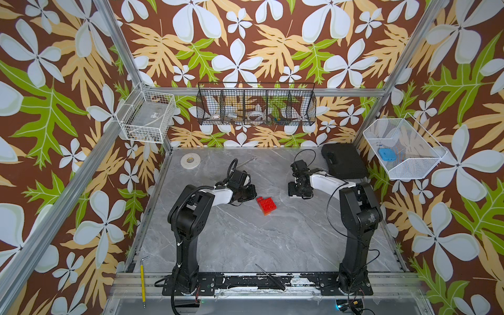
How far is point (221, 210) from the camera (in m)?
0.96
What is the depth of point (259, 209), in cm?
95.9
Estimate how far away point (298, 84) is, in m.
0.94
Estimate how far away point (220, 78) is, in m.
0.91
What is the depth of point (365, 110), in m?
1.05
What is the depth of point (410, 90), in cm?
82.0
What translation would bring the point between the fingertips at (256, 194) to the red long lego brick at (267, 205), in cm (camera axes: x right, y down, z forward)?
4.9, 4.6, -6.0
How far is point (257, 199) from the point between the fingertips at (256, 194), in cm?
3.2
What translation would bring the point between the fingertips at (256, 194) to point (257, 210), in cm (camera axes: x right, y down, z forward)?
0.3, 7.6, -4.8
